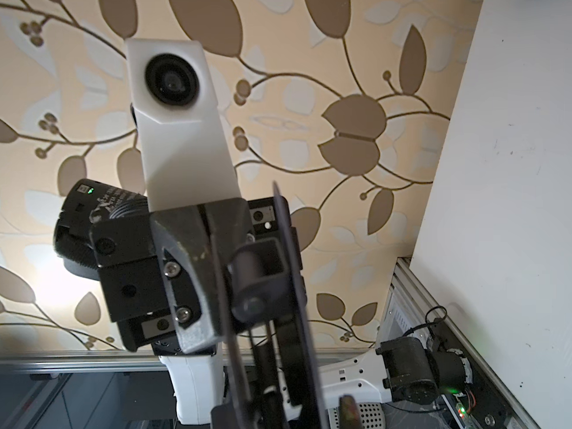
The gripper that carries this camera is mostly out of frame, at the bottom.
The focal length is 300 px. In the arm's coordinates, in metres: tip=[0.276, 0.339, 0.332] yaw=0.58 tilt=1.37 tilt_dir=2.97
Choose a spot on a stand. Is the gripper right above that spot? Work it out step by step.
Stand: pixel (267, 308)
Going straight down, the gripper lands: right of the picture
Offset right in the picture ≈ 0.019 m (as if seen from straight overhead; perspective puts the point's pixel left of the landing spot)
Offset up in the picture ≈ 0.031 m
Picture right, in the arm's axes = (cos(yaw), sin(yaw)) = (cos(0.58), sin(0.58)) = (0.836, 0.548)
Picture up, in the arm's axes = (-sin(yaw), cos(yaw)) = (-0.548, 0.836)
Move = offset right * picture right + offset up * picture up = 0.019 * (0.836, 0.548) + 0.031 * (-0.548, 0.836) = (-0.001, 0.036) m
Target = tip + move = (0.276, 0.339) + (-0.001, 0.036) = (0.275, 0.375) m
Length of the move = sqrt((-0.001)^2 + 0.036^2) = 0.036 m
Lined up (within 0.02 m)? 0.036 >= 0.02, so no
